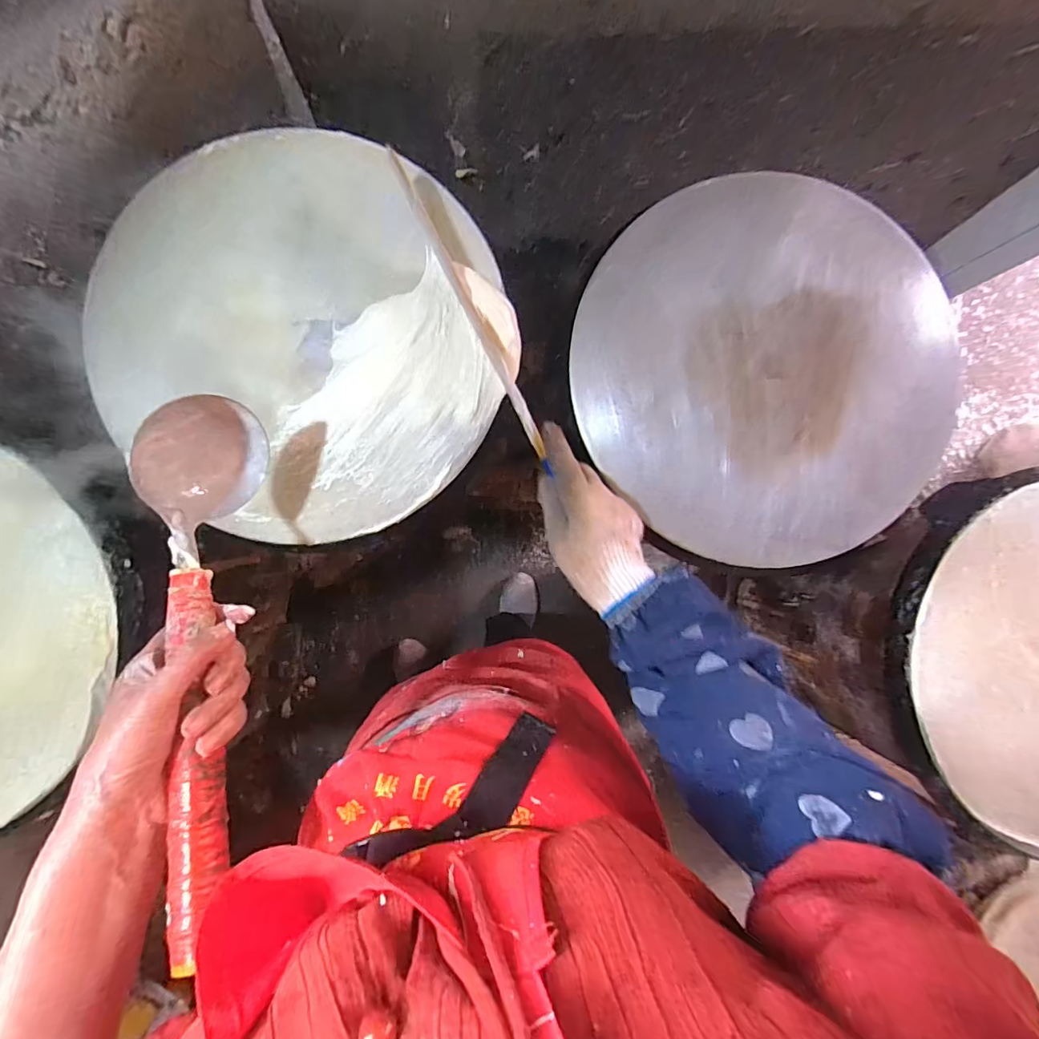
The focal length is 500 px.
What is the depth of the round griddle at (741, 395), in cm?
50.7
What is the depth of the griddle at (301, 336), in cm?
47.7
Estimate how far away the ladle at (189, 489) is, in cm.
33.5
